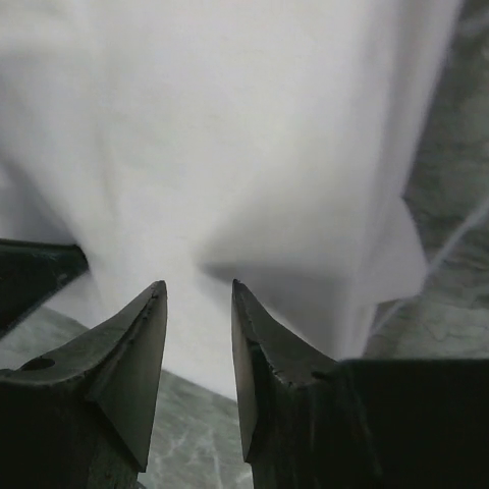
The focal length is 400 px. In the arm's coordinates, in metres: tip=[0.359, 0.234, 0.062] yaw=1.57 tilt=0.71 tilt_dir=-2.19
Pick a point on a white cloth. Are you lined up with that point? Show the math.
White cloth: at (204, 132)
Going straight down, the gripper lands at: (238, 260)
Gap right in the picture ≈ -0.016 m
Gap up in the picture ≈ 0.051 m
Picture right, in the arm's axes = (cos(yaw), sin(yaw)) = (cos(1.57), sin(1.57)) = (0.001, 1.000)
Picture up, in the arm's axes = (-sin(yaw), cos(yaw)) = (-1.000, 0.001)
Move = gap right × picture right + gap up × picture up = -0.016 × (0.001, 1.000) + 0.051 × (-1.000, 0.001) = (-0.051, -0.016) m
New position = tip + move = (0.359, 0.234) + (-0.051, -0.016) = (0.308, 0.218) m
Length of the move = √((-0.051)² + (-0.016)²) = 0.053 m
Lined up (within 0.02 m)? 0.053 ≥ 0.02, so no
